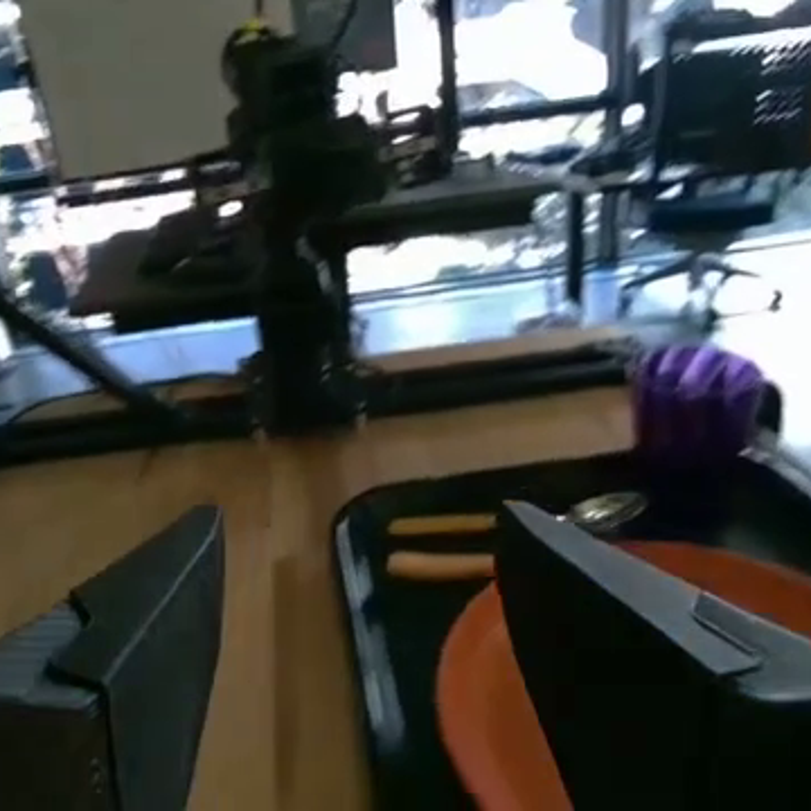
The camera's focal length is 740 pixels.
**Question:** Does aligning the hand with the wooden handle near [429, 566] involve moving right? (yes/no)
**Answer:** yes

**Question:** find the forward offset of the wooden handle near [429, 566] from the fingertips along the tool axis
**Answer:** approx. 14.3 inches

